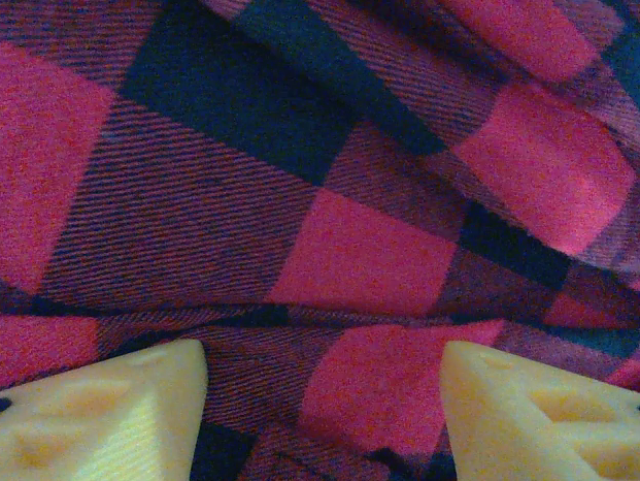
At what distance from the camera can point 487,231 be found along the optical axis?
10.0cm

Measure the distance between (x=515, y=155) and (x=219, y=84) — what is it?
2.39 inches

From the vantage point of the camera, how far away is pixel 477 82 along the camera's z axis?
7.9cm

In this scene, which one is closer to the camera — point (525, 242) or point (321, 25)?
point (321, 25)

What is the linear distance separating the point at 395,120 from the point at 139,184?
5.0cm

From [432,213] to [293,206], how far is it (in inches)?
1.31

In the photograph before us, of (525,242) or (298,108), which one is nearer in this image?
(298,108)

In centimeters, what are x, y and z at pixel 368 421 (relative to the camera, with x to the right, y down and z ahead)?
(1.2, 4.6, 10.2)

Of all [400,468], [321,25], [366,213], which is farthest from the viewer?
[400,468]

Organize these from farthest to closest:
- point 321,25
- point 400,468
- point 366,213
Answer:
point 400,468
point 366,213
point 321,25

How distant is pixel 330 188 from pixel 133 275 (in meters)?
0.042

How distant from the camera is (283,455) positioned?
0.318 ft

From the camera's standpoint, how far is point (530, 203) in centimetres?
8.9

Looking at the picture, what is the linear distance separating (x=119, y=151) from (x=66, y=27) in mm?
21

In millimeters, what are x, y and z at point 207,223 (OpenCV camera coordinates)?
(-22, -3, 79)

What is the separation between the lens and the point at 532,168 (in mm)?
84

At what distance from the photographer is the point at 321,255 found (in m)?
0.088

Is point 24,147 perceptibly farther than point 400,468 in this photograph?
No

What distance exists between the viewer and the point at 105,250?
7.5 centimetres

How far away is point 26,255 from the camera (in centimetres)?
7.2

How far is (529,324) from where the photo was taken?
0.361 ft

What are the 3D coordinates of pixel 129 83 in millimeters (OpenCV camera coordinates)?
(-33, -28, 70)
